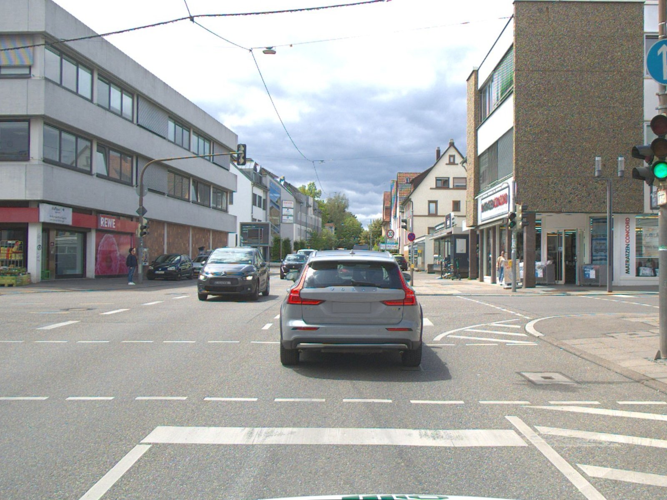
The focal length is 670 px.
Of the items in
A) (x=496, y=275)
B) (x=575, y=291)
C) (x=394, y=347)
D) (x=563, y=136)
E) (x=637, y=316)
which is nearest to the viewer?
(x=394, y=347)

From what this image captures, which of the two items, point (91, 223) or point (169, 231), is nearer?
point (91, 223)

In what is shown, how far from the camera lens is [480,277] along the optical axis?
120ft

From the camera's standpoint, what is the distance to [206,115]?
177ft

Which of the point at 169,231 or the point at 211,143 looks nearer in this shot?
the point at 169,231

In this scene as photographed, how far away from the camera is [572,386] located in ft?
24.7

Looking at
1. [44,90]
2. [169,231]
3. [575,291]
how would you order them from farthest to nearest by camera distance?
[169,231] > [44,90] > [575,291]

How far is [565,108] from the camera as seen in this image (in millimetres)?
26040

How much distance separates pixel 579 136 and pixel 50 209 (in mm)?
23304

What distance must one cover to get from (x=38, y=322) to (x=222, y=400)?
9.13 m

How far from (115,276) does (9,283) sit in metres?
9.33

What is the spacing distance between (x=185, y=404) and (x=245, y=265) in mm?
14679

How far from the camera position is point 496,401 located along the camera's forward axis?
679 centimetres

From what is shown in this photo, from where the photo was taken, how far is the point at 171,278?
3789 centimetres

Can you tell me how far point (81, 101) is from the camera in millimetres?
33848

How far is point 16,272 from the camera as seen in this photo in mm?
30432

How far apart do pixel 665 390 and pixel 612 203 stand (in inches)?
796

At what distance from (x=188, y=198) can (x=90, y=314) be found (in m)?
36.3

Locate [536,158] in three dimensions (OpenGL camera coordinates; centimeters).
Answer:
(795, 343, -2609)

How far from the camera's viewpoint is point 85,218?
3491 cm

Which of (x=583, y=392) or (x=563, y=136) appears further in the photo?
(x=563, y=136)

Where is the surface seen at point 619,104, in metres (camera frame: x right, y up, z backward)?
(11.10, 5.38, -25.71)

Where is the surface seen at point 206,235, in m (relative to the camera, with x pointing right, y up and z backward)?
(-10.42, 1.16, -55.87)
